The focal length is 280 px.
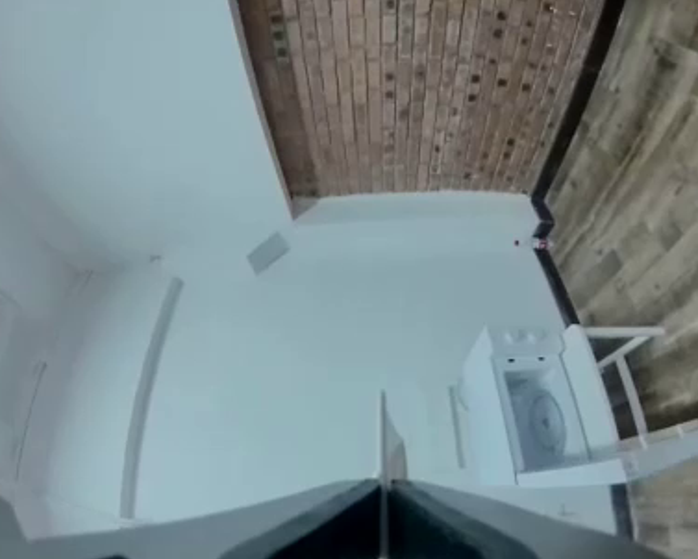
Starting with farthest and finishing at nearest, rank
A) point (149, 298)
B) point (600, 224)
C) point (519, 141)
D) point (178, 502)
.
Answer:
point (149, 298)
point (519, 141)
point (600, 224)
point (178, 502)

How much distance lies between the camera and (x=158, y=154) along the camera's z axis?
44.11 inches

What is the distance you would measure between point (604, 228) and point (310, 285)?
1390 millimetres

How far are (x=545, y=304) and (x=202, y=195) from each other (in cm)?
174.1

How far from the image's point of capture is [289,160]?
4.472ft

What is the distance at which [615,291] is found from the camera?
0.865 m

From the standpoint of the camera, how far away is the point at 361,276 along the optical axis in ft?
4.550

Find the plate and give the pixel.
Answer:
[393, 441]

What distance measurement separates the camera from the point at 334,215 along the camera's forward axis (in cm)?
147.6

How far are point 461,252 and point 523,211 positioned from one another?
1.455ft

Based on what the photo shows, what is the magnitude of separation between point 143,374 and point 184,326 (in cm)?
30.6

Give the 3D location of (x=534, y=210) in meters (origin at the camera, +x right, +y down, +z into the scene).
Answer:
(1.033, -0.439, 1.403)

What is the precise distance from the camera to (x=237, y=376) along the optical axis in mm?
1126

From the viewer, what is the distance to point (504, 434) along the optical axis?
0.575 meters

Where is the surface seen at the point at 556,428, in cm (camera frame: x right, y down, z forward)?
(62.2, 42.9, 61.8)

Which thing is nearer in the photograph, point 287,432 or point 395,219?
point 287,432

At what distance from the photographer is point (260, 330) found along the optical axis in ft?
4.131

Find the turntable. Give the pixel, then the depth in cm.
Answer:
(550,409), 65.9 cm

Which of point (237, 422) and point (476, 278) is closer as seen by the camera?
point (237, 422)
